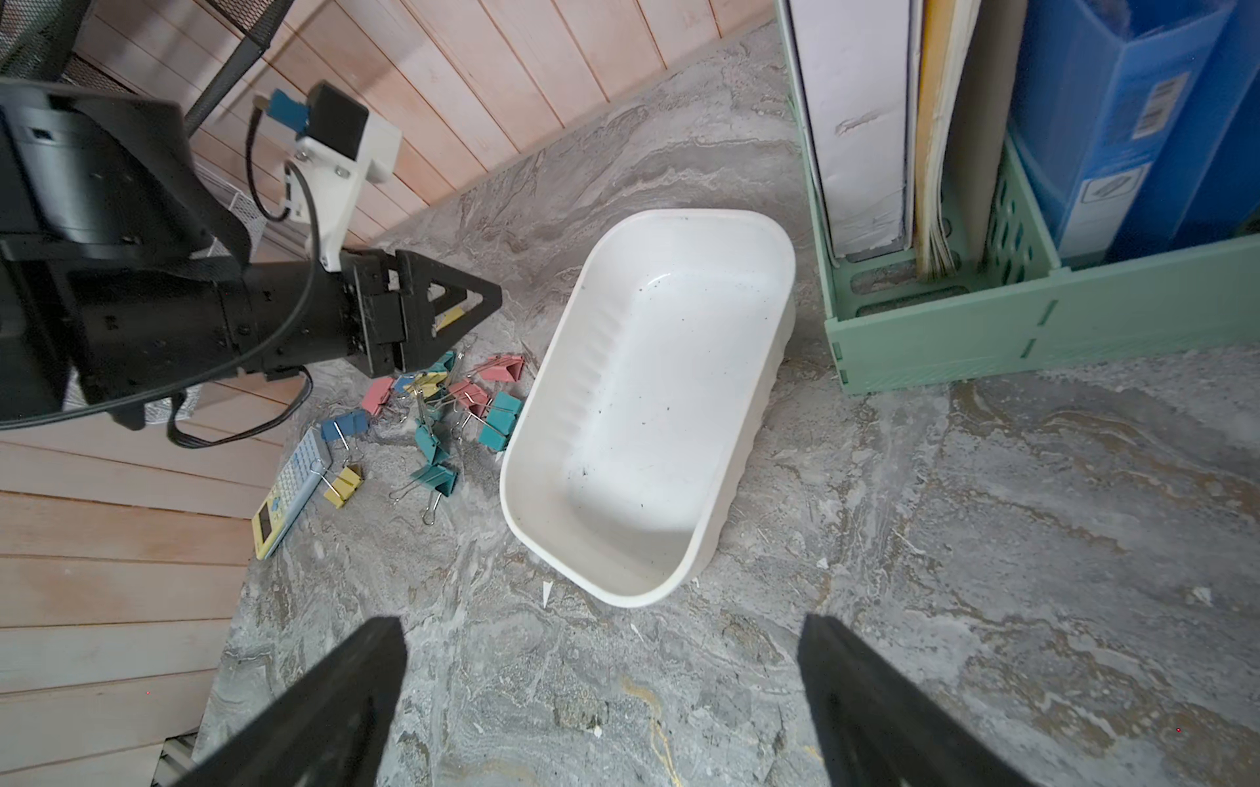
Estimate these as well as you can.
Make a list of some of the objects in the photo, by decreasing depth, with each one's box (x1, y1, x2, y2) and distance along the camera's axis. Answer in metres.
calculator: [252, 427, 331, 559], 0.617 m
blue binder clip: [320, 409, 368, 441], 0.578 m
red binder clip: [361, 377, 393, 417], 0.578 m
yellow binder clip: [324, 465, 364, 509], 0.560 m
yellow binder clip: [407, 371, 448, 399], 0.528 m
red binder clip: [448, 380, 490, 417], 0.489 m
blue binder clip: [415, 424, 449, 465], 0.480 m
red binder clip: [471, 355, 524, 382], 0.468 m
blue binder clip: [410, 464, 457, 496], 0.454 m
blue binder clip: [478, 391, 523, 452], 0.446 m
white plastic bin: [501, 210, 795, 607], 0.359 m

